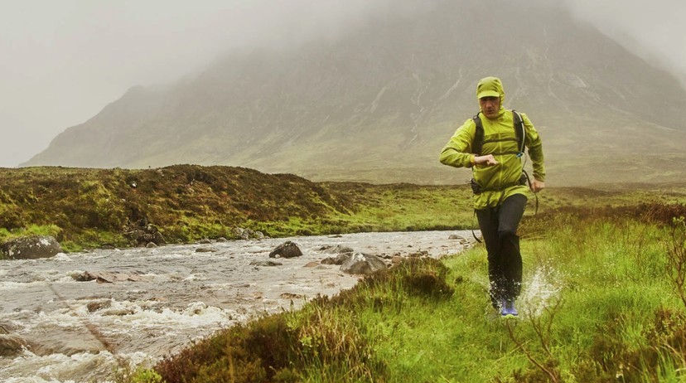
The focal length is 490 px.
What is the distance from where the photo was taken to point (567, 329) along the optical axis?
18.1 feet

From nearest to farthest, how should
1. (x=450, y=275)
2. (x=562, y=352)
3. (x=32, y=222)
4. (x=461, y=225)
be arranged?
(x=562, y=352) → (x=450, y=275) → (x=32, y=222) → (x=461, y=225)

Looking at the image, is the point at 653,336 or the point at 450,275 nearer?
the point at 653,336

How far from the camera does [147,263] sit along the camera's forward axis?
2054 cm

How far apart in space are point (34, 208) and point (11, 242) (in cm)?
517

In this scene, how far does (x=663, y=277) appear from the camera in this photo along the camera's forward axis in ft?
22.3

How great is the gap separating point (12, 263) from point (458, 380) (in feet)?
74.3

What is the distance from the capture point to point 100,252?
25.1 metres

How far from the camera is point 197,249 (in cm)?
2588

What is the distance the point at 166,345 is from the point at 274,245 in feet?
65.9

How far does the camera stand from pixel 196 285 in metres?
14.7

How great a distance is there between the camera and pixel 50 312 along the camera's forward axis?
11254mm

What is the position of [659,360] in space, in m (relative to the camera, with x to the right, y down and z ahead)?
(2.03, 1.09, 3.20)

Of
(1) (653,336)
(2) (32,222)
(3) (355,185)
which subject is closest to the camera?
(1) (653,336)

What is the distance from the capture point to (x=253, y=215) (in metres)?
38.9

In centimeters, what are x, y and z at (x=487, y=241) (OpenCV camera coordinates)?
(209, 73, 710)

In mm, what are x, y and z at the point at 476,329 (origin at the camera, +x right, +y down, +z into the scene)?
(1619, 1673, 5966)

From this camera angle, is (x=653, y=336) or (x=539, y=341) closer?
(x=653, y=336)

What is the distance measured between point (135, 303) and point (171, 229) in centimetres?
2046

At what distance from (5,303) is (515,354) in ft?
41.9

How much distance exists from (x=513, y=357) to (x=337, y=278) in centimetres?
1094

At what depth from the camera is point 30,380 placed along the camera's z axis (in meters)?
6.96

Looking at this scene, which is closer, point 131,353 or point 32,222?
point 131,353
